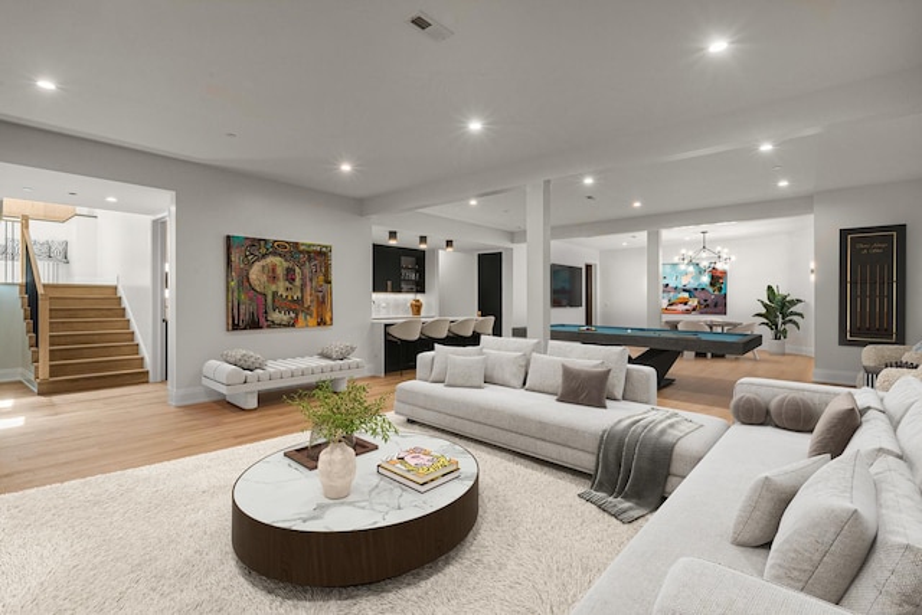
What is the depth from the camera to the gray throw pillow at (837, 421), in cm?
212.3
